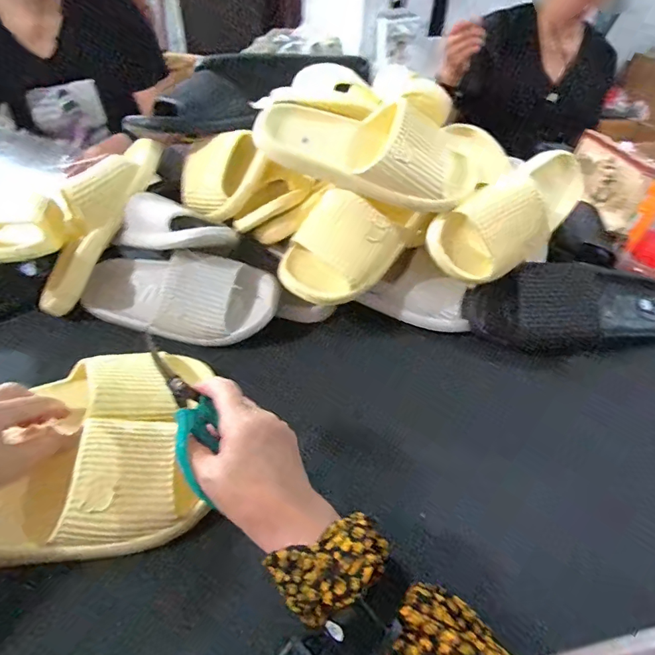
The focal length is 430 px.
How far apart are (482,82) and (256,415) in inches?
51.98

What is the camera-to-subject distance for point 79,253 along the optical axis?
542 mm

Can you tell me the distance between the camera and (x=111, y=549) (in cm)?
34.4

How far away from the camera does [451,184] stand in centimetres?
50.3

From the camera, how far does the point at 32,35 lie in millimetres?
961

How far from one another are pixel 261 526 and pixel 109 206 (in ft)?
1.422

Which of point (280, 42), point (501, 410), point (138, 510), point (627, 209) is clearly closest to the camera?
point (138, 510)

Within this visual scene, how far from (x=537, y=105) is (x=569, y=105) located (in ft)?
0.309

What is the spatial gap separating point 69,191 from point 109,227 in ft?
0.188

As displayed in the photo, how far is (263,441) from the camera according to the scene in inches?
12.08

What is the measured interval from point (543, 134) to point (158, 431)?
1406 mm

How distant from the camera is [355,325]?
59.5 centimetres

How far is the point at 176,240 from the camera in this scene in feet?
1.590

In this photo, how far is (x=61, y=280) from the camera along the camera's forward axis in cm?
55.4

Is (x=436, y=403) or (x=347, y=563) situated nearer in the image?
(x=347, y=563)

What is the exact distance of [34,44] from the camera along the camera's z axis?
3.209 ft

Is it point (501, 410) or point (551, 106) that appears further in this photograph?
point (551, 106)

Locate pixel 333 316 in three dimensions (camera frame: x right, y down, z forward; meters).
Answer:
(0.008, -0.015, 0.587)

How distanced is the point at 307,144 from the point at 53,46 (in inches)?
36.51

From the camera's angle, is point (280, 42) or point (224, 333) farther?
point (280, 42)

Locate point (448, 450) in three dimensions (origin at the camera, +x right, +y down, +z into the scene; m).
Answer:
(0.165, 0.168, 0.588)

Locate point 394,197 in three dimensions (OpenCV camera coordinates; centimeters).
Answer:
(7.4, -14.5, 47.8)

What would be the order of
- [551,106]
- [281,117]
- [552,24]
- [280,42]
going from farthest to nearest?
[280,42] → [551,106] → [552,24] → [281,117]
